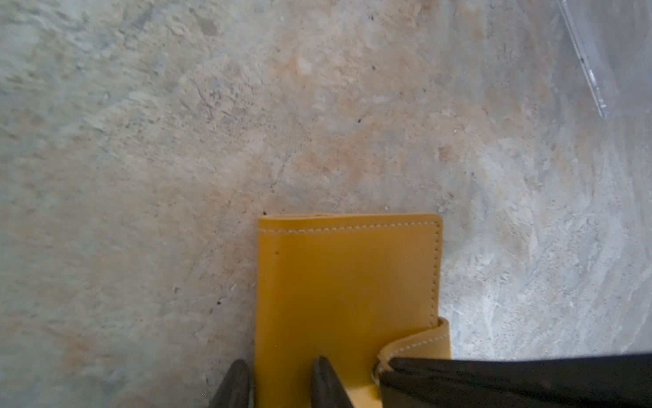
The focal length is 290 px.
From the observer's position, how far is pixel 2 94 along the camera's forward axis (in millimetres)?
56

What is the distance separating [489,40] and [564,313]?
15.3 centimetres

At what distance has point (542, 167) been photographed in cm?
17.9

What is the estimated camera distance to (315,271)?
0.09 metres

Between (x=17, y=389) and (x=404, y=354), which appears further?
(x=404, y=354)

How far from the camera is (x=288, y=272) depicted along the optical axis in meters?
0.09

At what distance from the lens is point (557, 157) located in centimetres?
18.8

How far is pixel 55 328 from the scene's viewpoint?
62 mm

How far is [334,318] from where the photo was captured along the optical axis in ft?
0.31

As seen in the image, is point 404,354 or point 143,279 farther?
point 404,354

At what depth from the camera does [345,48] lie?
10.6cm

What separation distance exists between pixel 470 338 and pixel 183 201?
0.14 metres

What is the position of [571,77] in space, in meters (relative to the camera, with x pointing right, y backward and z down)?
(0.138, -0.192, -0.068)

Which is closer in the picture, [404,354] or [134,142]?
[134,142]

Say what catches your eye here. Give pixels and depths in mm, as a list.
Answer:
- closed card holder (346, 290): 96 mm

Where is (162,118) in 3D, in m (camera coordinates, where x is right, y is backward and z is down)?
(-0.045, -0.074, -0.022)

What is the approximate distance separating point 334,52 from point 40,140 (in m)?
0.09

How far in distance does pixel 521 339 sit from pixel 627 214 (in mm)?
137
